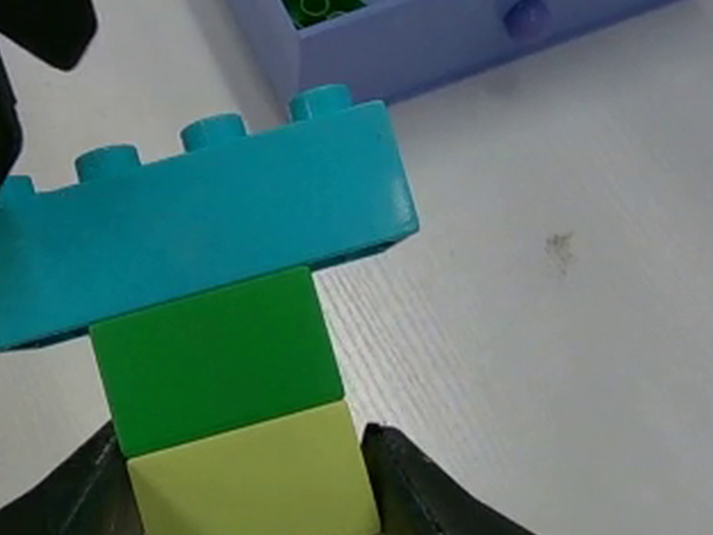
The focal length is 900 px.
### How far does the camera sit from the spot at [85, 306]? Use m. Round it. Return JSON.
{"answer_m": 0.12}

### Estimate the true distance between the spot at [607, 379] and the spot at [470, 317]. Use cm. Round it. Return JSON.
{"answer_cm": 6}

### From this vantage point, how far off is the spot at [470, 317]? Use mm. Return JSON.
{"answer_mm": 388}

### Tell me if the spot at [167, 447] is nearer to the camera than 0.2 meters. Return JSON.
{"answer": true}

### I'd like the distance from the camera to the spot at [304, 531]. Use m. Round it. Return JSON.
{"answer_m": 0.12}

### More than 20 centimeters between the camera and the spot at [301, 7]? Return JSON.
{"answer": true}

